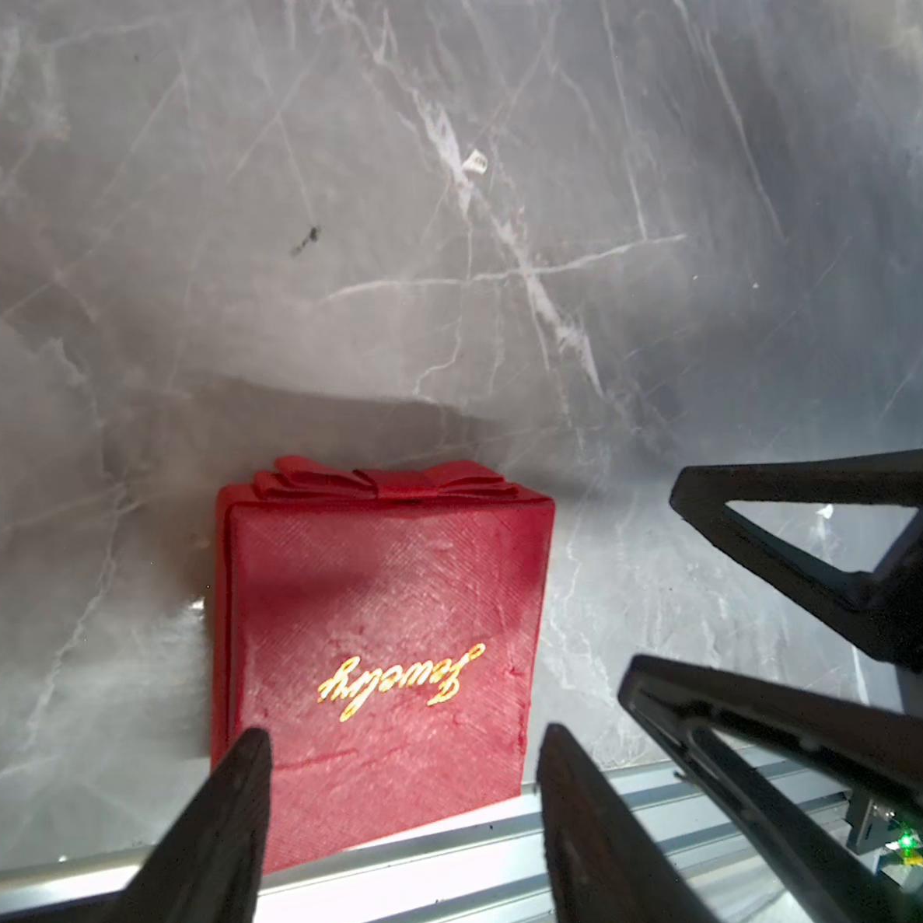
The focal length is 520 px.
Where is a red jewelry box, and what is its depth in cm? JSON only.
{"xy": [380, 575], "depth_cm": 12.1}
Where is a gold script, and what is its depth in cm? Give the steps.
Pixel: (421, 672)
Opposite edges: (319, 694), (463, 668)
Apparent span = √((463 − 319)² + (694 − 668)²) = 146 px
Actual span ≈ 3.8 cm
Depth = focal length × actual span / apparent span = 520 × 3.8 / 146 = 13.5 cm
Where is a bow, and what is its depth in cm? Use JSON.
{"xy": [297, 480], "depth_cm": 11.8}
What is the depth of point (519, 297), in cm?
16.6
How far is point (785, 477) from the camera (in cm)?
15.1
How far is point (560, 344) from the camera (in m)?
0.176
